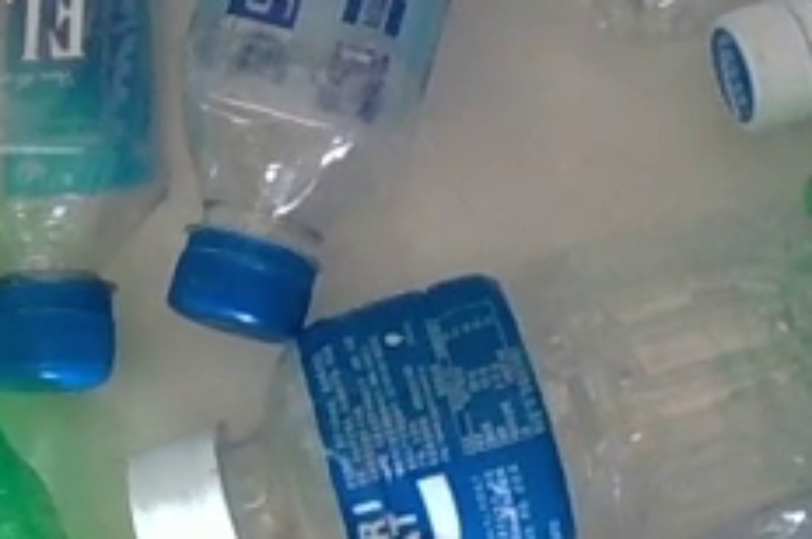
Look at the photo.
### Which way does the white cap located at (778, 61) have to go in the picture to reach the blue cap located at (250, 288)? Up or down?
down

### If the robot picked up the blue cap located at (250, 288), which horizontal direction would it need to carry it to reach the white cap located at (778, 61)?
right

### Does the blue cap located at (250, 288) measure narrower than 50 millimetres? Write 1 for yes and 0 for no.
1

